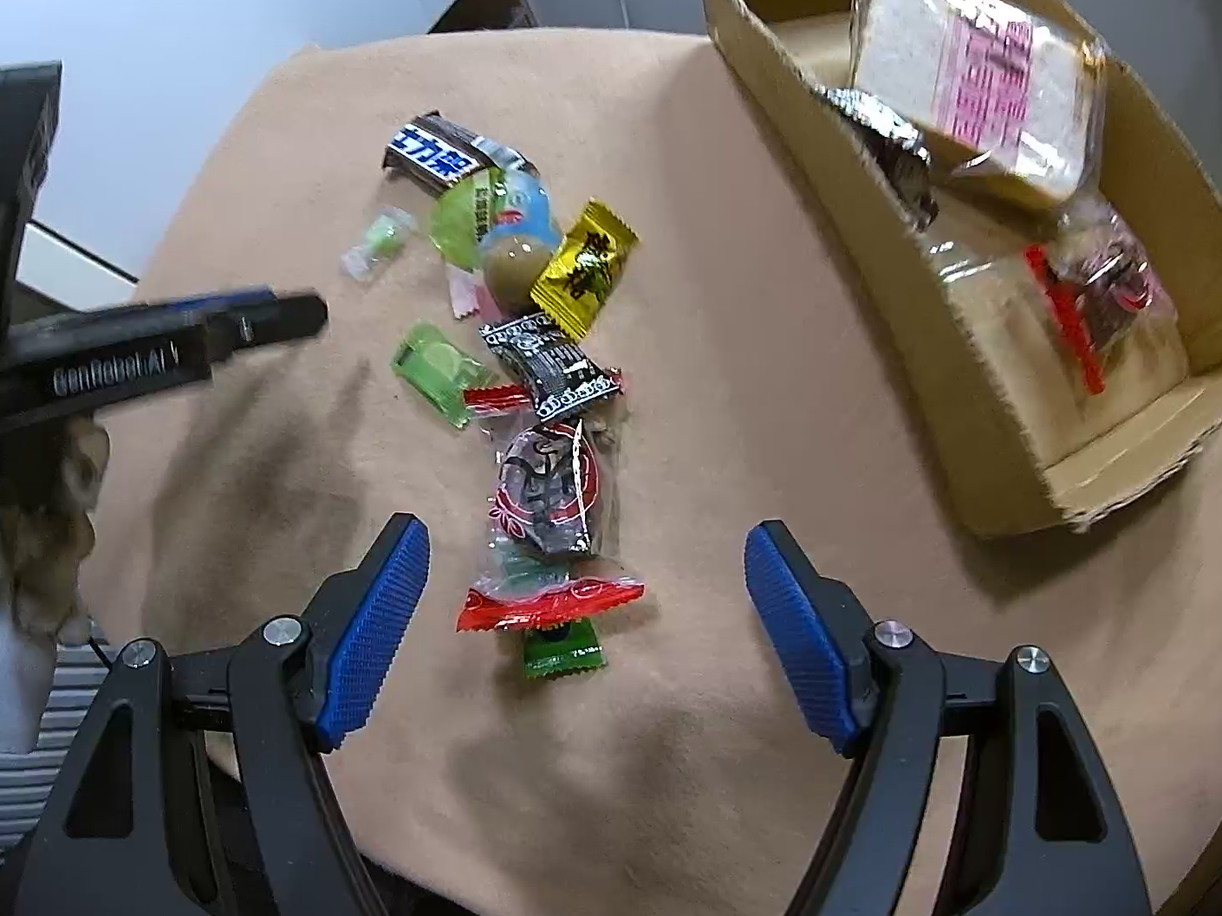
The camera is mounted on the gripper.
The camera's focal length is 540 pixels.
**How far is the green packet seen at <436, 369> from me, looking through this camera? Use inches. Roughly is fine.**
8 in

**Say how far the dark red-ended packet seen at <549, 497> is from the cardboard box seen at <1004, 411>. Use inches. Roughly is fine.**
5 in

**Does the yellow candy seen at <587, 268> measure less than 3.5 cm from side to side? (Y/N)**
Y

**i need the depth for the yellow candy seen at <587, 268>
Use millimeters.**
185 mm

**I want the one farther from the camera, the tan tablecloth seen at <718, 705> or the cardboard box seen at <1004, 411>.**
the tan tablecloth

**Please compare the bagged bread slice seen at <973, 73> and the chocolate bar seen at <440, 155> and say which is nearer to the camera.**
the bagged bread slice

